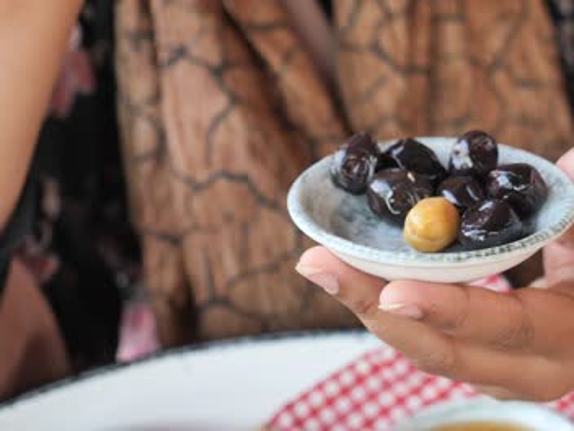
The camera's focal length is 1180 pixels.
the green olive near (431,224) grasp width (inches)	0.8
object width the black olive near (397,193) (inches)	0.7
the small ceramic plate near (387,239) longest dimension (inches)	3.6
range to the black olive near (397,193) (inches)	16.0
